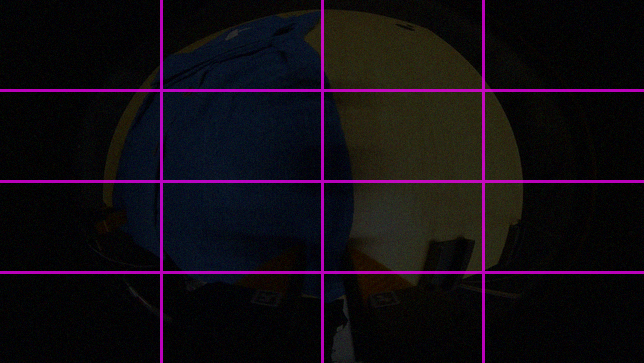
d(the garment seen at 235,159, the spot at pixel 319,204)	9 cm
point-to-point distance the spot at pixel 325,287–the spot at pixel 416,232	10 cm
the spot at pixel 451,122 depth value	15 cm
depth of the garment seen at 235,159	14 cm
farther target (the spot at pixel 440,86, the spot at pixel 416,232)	the spot at pixel 440,86
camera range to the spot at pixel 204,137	15 cm
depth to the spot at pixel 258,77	15 cm
